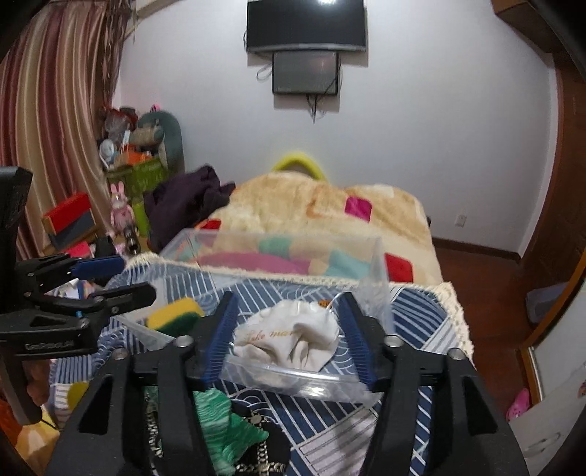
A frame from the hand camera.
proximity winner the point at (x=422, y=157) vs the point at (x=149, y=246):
the point at (x=149, y=246)
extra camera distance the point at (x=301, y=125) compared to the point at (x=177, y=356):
1212 millimeters
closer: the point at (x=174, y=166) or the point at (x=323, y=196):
the point at (x=323, y=196)
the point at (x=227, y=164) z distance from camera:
1525 millimeters
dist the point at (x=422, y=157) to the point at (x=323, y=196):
983 millimeters
